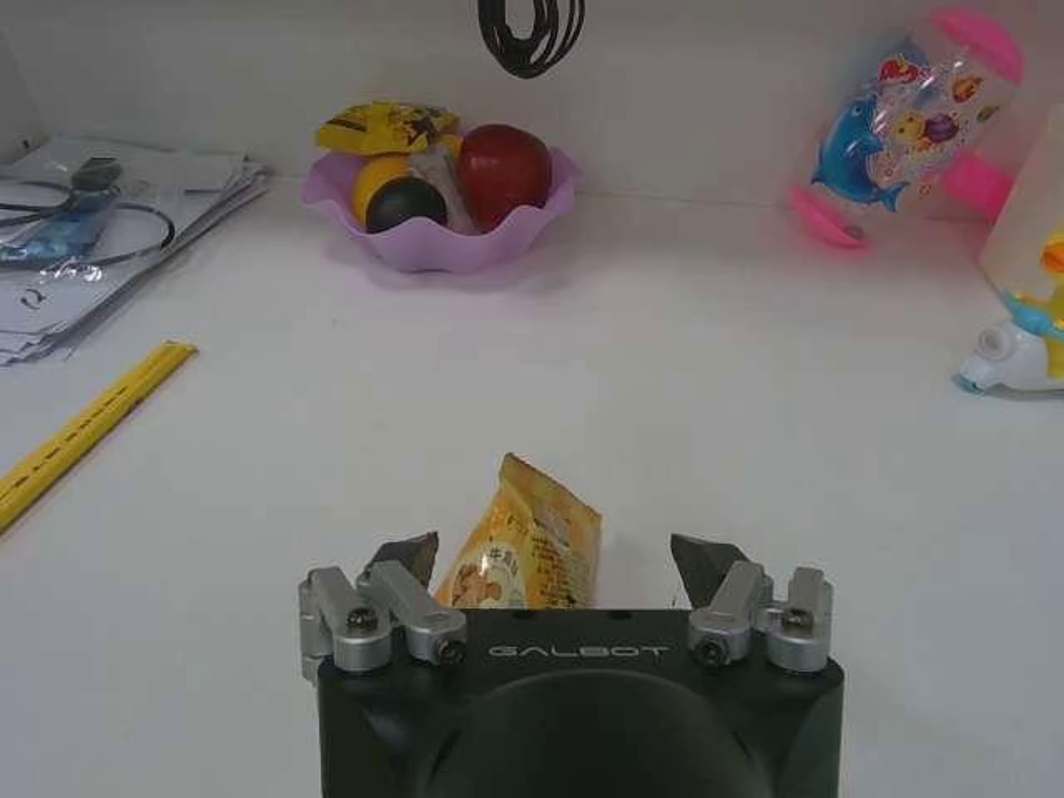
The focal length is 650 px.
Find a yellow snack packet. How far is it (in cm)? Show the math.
Location: (374, 128)
Endpoints: (320, 128), (446, 128)
Apparent span = 446 − 320 = 126 px
True span ≈ 10.0 cm
Depth = focal length × true span ÷ apparent span = 650 × 10.0 ÷ 126 = 51.6 cm
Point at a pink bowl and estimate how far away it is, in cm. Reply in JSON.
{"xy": [416, 245], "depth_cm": 46.0}
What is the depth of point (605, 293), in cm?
48.6
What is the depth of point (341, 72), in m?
0.583
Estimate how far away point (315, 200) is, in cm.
48.7
